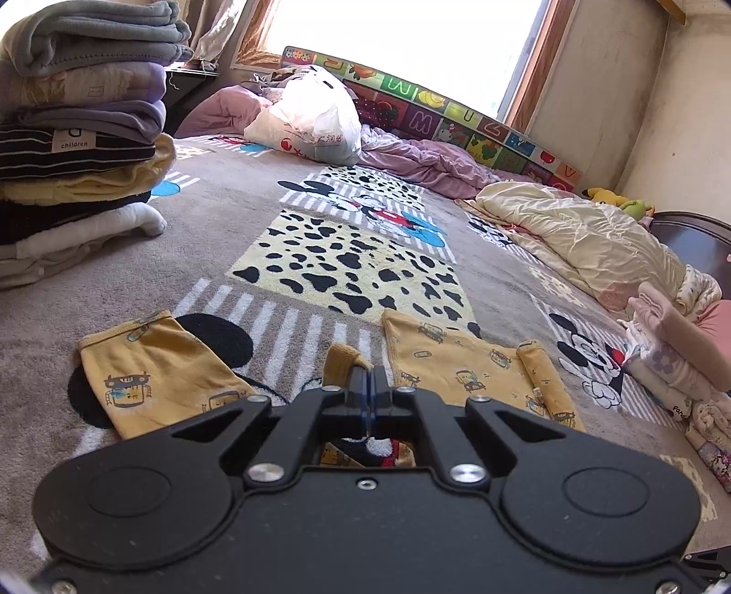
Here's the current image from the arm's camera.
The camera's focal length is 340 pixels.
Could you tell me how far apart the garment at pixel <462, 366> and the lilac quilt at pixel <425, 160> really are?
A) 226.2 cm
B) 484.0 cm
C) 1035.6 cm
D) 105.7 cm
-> D) 105.7 cm
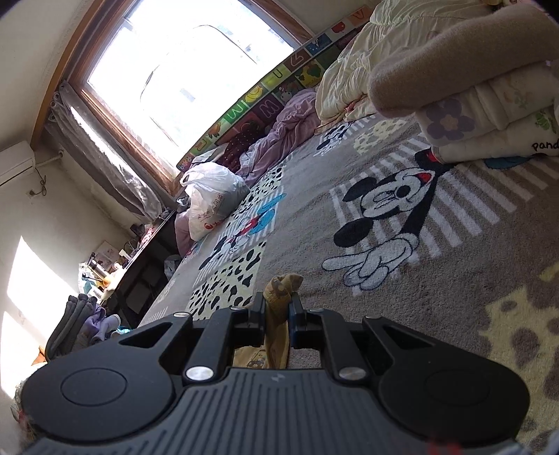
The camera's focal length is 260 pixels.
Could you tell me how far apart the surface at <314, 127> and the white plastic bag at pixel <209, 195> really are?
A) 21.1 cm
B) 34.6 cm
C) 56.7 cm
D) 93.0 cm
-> C) 56.7 cm
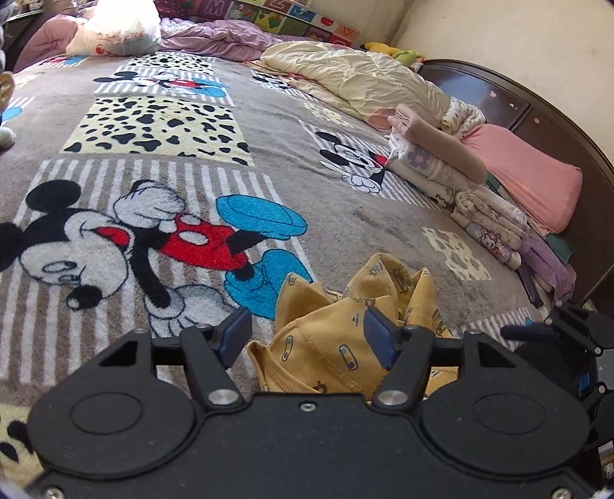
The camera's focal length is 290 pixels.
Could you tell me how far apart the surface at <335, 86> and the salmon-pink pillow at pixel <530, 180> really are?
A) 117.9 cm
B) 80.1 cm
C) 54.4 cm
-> B) 80.1 cm
